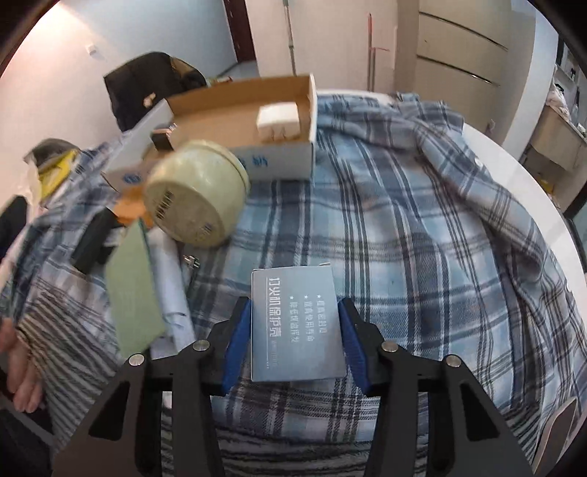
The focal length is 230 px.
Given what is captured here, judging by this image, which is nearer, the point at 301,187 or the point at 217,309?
the point at 217,309

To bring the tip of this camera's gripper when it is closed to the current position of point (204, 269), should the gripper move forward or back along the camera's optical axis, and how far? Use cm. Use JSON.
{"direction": "forward", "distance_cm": 2.9}

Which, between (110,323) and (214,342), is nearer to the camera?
(214,342)

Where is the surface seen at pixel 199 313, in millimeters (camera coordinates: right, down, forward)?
(-64, 47, 141)

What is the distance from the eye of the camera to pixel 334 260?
152mm

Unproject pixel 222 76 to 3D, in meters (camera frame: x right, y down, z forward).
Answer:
(-1.066, -2.568, 2.618)

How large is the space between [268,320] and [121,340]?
11.8 cm

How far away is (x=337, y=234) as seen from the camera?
161 mm

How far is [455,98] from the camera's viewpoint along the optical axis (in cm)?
74.1

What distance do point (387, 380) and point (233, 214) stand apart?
0.407 ft

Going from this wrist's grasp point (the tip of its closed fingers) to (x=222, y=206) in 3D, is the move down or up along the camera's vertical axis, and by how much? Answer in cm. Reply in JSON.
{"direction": "up", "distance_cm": 6.0}

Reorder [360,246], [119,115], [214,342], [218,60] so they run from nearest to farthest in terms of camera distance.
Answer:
[214,342], [360,246], [119,115], [218,60]

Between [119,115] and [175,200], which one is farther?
[119,115]

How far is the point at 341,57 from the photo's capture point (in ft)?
3.465

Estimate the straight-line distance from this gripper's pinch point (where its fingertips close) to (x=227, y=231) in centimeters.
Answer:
6.5

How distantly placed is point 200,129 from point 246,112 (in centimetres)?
6.6

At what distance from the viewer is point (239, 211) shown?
148mm

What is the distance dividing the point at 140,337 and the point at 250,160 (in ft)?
0.505

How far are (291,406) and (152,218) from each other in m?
0.156

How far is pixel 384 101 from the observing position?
0.922 ft

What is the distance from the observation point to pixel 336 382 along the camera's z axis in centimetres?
11.1

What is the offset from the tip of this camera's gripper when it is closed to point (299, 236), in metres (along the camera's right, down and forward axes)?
(0.004, -0.043, 0.036)

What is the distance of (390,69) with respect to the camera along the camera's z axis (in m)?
1.038

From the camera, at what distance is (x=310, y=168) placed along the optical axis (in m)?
0.178

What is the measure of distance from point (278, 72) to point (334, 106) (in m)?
1.407

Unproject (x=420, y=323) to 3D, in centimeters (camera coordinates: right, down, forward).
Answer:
(8.1, 4.9, 12.0)

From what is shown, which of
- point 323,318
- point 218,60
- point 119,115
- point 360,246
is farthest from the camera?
point 218,60
